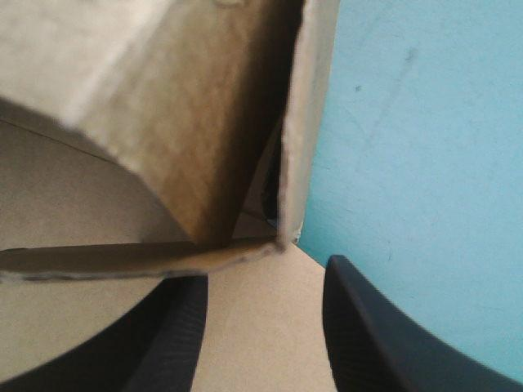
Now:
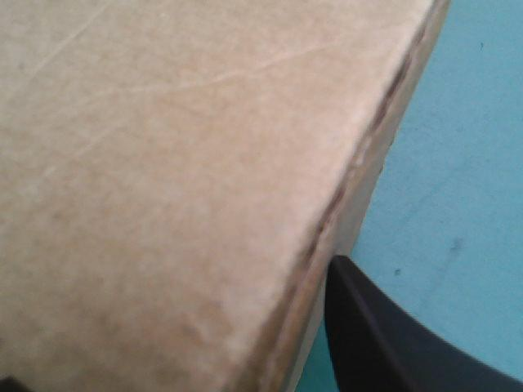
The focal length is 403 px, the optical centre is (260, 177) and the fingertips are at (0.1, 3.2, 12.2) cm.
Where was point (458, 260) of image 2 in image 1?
[412, 68]
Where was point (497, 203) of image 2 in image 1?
[446, 10]
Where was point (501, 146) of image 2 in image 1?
out of view
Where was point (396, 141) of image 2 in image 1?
out of view
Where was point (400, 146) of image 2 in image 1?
out of view
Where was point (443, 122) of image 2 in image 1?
out of view
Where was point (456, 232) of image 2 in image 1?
[410, 43]
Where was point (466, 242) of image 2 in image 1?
[419, 51]
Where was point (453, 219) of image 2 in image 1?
[406, 31]
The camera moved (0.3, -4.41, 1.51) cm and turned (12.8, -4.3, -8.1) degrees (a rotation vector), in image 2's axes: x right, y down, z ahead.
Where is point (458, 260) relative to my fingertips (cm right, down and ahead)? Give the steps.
Match in image 1: (412, 68)
Lens distortion: small
Without the rotation = (412, 68) rotated by (-12.8, 4.3, 8.1) degrees = (450, 183)
Shift in y = 183 - 260 = -77 px
Pixels from centre = 183 - 177 = 6 px
Depth = (focal length · move down - pixels from centre · move ahead) / shift = (403 · (-4.41) - 6 · 1.51) / (-77) = (-1777.23 - 9.06) / (-77) = -1786.29 / (-77) = 23.2 cm
Right of the camera ≈ 11.2 cm
Down from the camera ≈ 4.7 cm
Offset = (right, down, depth) - fingertips = (11.2, 4.7, 23.2) - (0.1, 3.2, 12.2) = (11.1, 1.5, 11.0) cm
Between the fingers? no
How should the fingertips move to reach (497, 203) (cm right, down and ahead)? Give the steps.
Match in image 1: (446, 10)
Lens distortion: small
Without the rotation = (446, 10) rotated by (-12.8, 4.3, 8.1) degrees = (487, 132)
Shift in y = 132 - 203 = -71 px
Pixels from centre = 132 - 177 = -45 px
Depth = (focal length · move down - pixels from centre · move ahead) / shift = (403 · (-4.41) - (-45) · 1.51) / (-71) = (-1777.23 - (-67.95)) / (-71) = -1709.28 / (-71) = 24.1 cm
Right of the camera ≈ 14.0 cm
Down from the camera ≈ 1.6 cm
Offset = (right, down, depth) - fingertips = (14.0, 1.6, 24.1) - (0.1, 3.2, 12.2) = (13.9, -1.6, 11.9) cm
Between the fingers? no
